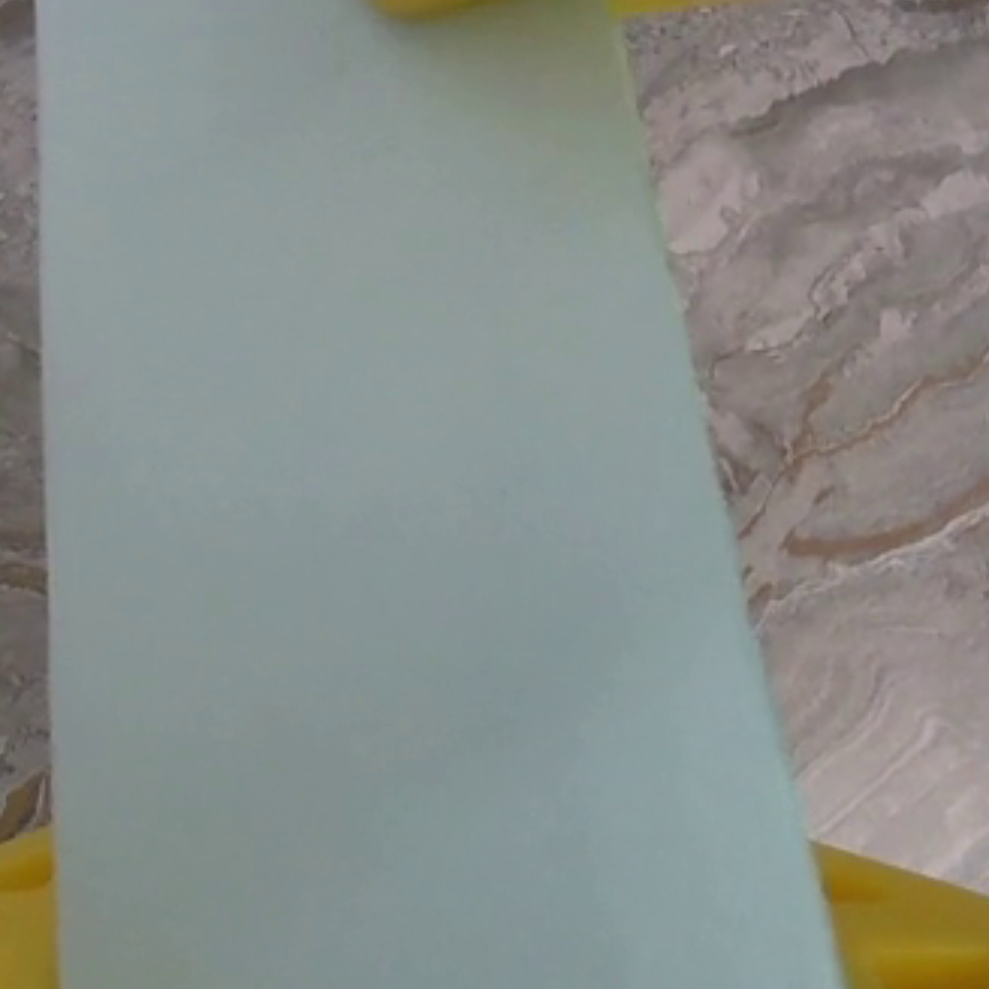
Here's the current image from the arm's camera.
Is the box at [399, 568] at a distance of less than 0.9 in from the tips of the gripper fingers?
no
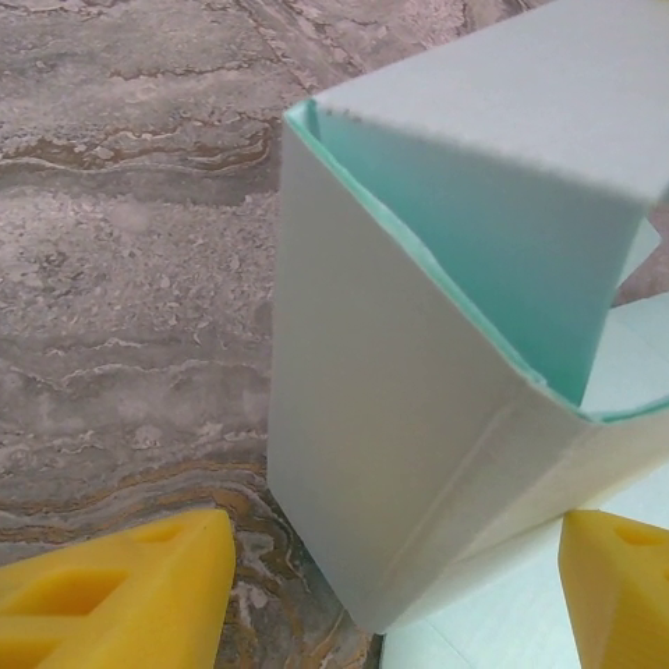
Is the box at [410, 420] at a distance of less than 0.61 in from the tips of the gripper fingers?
no
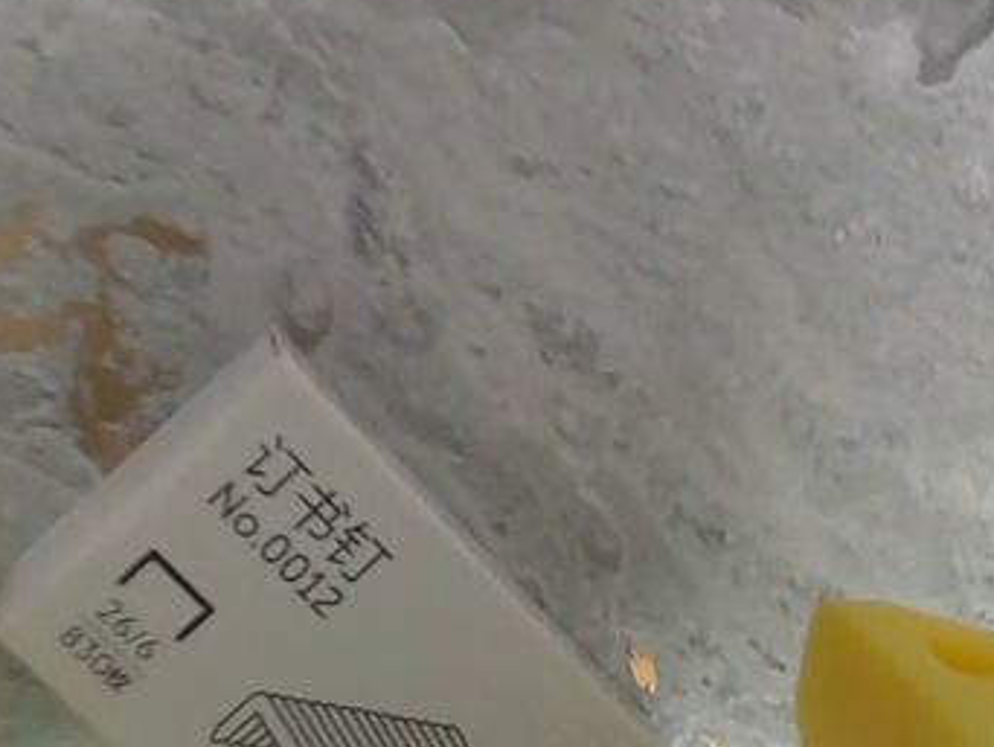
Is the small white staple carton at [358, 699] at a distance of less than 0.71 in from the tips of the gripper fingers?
yes
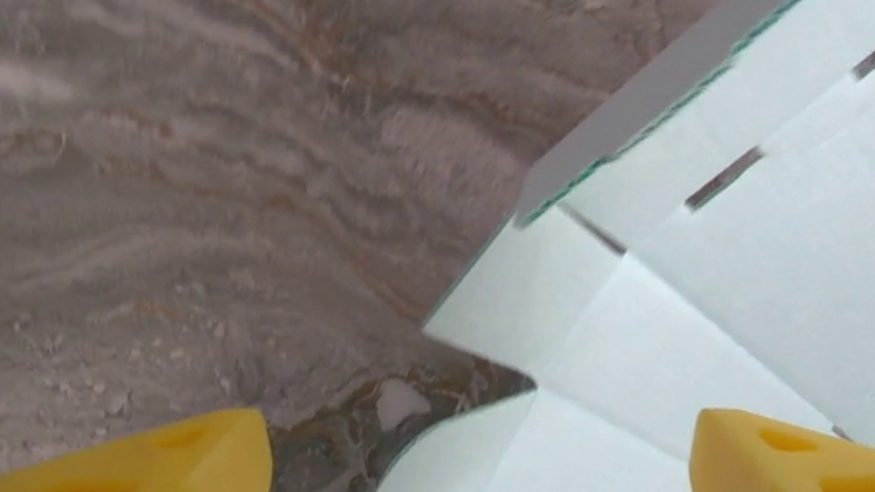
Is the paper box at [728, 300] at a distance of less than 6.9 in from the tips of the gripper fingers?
yes
